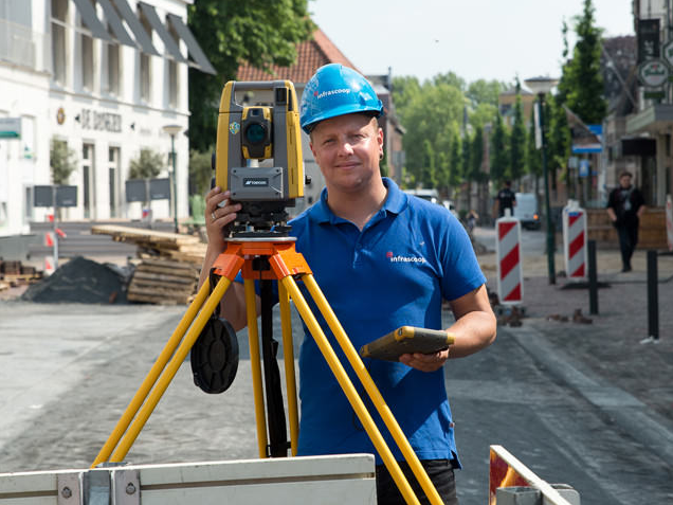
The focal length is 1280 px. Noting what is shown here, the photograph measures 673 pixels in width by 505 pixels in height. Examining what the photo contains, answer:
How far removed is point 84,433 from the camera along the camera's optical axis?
28.1 feet

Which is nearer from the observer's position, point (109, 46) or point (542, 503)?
point (542, 503)

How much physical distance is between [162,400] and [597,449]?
362 cm

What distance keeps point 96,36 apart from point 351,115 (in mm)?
34533

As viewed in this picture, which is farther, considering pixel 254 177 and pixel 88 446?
pixel 88 446

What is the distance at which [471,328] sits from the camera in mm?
3232

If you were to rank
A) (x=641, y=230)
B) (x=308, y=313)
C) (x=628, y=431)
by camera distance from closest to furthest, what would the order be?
(x=308, y=313) < (x=628, y=431) < (x=641, y=230)

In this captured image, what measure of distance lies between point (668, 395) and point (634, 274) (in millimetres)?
14827

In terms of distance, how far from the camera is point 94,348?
13867 millimetres

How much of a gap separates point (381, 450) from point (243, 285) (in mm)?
837

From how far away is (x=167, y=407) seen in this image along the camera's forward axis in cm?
974

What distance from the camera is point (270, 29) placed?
47.3m

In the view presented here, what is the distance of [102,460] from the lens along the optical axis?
112 inches

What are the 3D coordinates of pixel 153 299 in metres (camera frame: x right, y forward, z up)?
(-2.88, 20.28, -0.73)

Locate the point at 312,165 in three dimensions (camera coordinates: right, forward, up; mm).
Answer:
(-1364, 73450, 4973)

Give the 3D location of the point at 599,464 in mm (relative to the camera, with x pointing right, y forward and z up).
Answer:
(1547, 7551, -1245)

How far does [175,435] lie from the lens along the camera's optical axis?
27.7 ft

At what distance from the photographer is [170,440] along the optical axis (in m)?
8.26

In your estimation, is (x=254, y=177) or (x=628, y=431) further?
(x=628, y=431)

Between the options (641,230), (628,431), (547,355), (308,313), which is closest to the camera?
(308,313)

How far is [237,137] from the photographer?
3098mm

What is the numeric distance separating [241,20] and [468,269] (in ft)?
145

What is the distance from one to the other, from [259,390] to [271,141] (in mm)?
661
